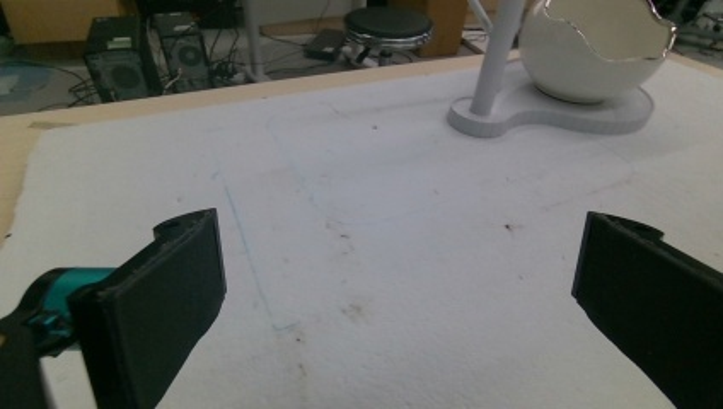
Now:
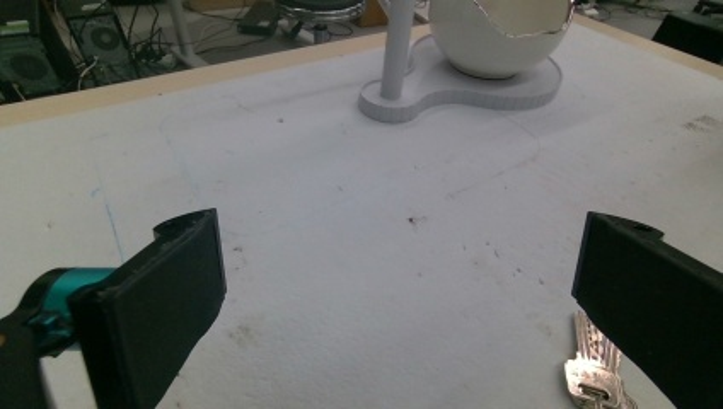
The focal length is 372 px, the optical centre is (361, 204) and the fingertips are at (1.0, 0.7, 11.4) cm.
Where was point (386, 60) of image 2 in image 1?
[480, 76]
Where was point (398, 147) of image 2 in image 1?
[488, 159]
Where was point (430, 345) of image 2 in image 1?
[537, 344]
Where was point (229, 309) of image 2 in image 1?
[339, 289]
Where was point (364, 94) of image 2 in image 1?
[455, 108]
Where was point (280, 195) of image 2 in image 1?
[380, 192]
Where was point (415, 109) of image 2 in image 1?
[504, 126]
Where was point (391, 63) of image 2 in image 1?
[485, 80]
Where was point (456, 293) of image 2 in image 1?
[559, 299]
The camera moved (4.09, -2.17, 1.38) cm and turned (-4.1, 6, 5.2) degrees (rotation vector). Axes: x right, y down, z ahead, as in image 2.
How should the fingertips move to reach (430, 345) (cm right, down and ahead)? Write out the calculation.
Match in image 1: (537, 344)
Lens distortion: small
Corrected for the turn = (537, 344) rotated by (4.1, -6, -5.2) degrees = (498, 295)
Parallax in x = 498 - 430 = 68 px
Pixels from centre = 498 - 361 = 137 px
Depth = (focal length × move right - pixels from centre × move ahead) / parallax = (372 × 4.09 - 137 × 1.38) / 68 = (1521.48 - 189.06) / 68 = 1332.42 / 68 = 19.6 cm
Right of the camera = (x - centre x) × depth / focal length = (430 - 361) × 19.6 / 372 = 3.6 cm
Down from the camera = (y - centre y) × depth / focal length = (345 - 204) × 19.6 / 372 = 7.4 cm
From the fingertips = (right, down, depth) - fingertips = (3.6, 7.4, 19.6) - (1.0, 0.7, 11.4) = (2.6, 6.7, 8.2) cm
Would closing now pinch that exact spot? no
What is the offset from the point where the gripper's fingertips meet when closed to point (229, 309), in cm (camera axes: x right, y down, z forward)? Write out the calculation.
Match in image 1: (339, 289)
Lens distortion: small
Corrected for the turn = (339, 289) rotated by (4.1, -6, -5.2) degrees = (307, 266)
Parallax in x = 307 - 229 = 78 px
Pixels from centre = 307 - 361 = -54 px
Depth = (focal length × move right - pixels from centre × move ahead) / parallax = (372 × 4.09 - (-54) × 1.38) / 78 = (1521.48 - (-74.52)) / 78 = 1596 / 78 = 20.5 cm
Right of the camera = (x - centre x) × depth / focal length = (229 - 361) × 20.5 / 372 = -7.3 cm
Down from the camera = (y - centre y) × depth / focal length = (309 - 204) × 20.5 / 372 = 5.8 cm
From the fingertips = (right, down, depth) - fingertips = (-7.3, 5.8, 20.5) - (1.0, 0.7, 11.4) = (-8.3, 5.1, 9.1) cm
Would closing now pinch that exact spot? no
